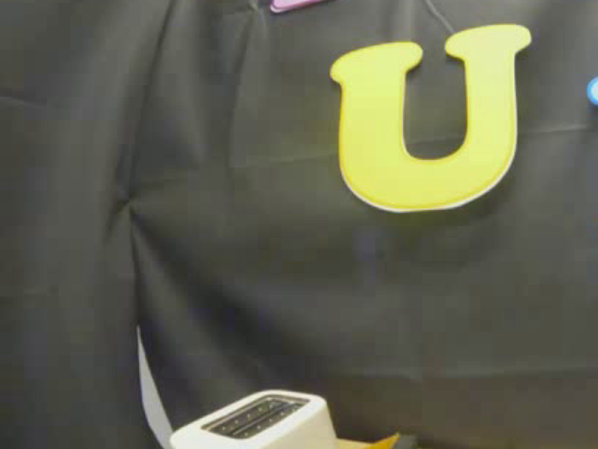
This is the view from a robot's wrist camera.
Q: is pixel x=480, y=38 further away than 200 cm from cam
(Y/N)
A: N
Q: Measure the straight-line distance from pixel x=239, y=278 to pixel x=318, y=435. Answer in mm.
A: Roughly 396 mm in a straight line.
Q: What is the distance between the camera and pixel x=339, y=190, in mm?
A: Approximately 811 mm.
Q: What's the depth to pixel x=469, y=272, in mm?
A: Approximately 688 mm.
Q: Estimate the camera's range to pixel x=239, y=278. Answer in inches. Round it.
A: Estimated at 36 in.
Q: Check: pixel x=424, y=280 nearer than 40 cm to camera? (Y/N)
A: N
